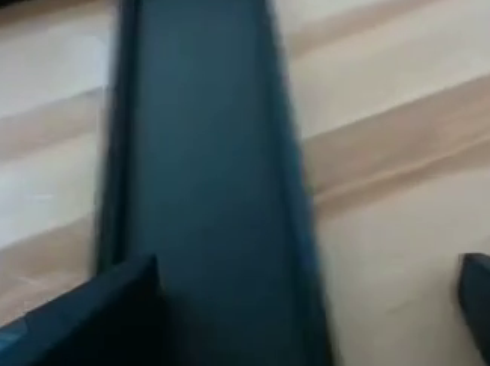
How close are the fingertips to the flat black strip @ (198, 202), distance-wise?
4.0 centimetres, roughly.

